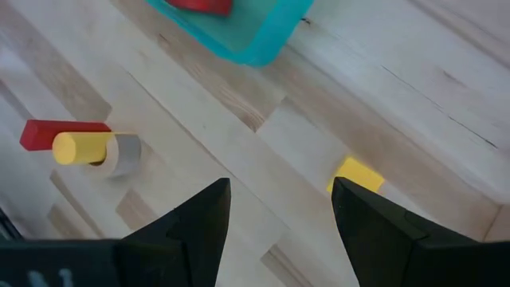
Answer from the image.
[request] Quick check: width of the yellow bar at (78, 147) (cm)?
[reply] 2.9 cm
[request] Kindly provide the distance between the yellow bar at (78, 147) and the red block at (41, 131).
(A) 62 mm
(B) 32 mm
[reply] B
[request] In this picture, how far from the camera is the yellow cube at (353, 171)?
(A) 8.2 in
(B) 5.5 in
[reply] A
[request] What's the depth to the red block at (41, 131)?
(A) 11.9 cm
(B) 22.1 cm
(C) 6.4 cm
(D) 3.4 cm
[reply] B
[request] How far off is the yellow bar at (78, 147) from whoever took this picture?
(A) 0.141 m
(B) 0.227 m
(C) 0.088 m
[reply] B
